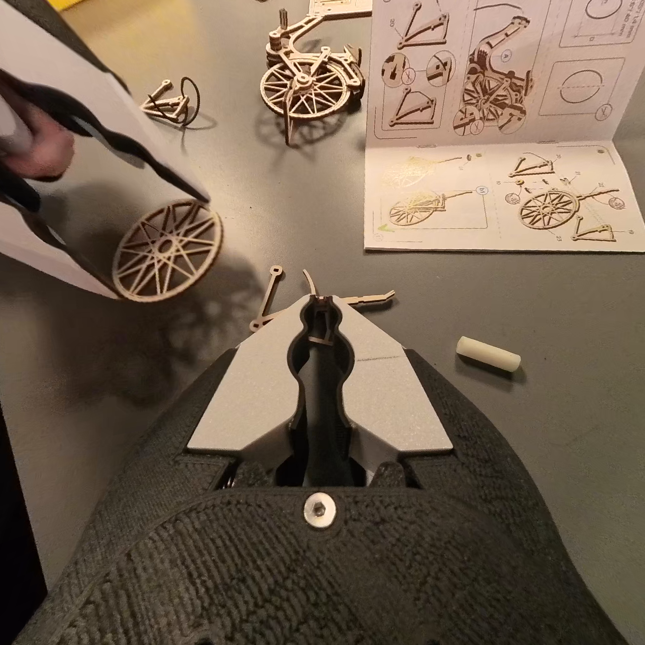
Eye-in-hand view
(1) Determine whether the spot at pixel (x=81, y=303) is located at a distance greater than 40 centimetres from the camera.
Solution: no
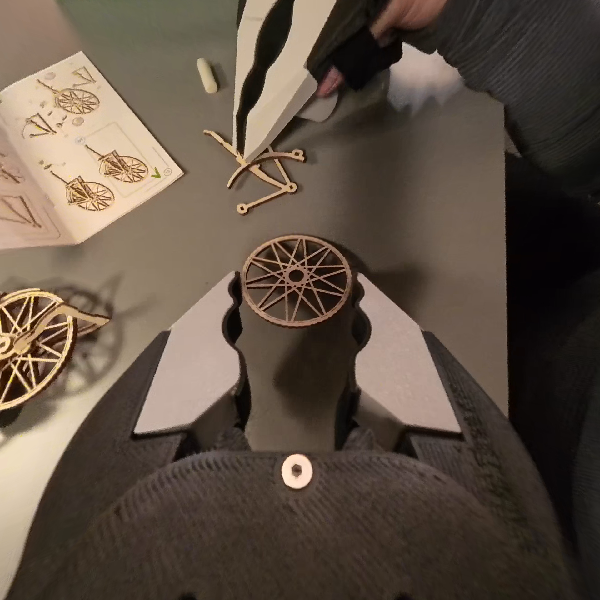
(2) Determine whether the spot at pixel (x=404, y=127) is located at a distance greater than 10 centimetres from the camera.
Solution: yes
